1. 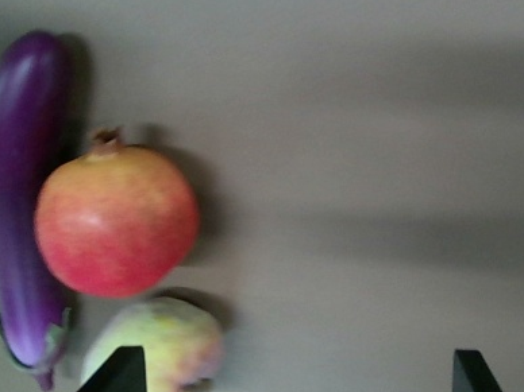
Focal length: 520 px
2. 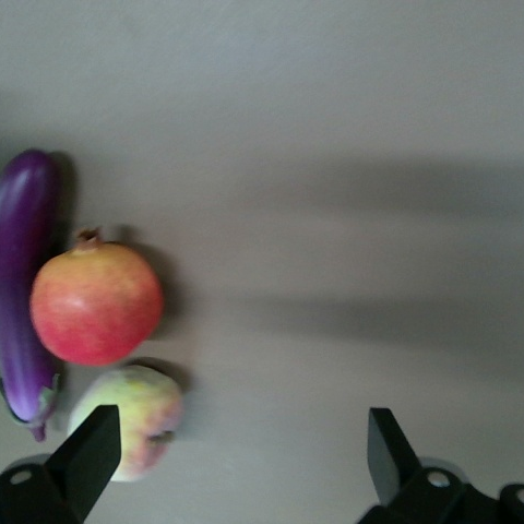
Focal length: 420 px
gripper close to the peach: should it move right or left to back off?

right

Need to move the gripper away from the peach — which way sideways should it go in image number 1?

right

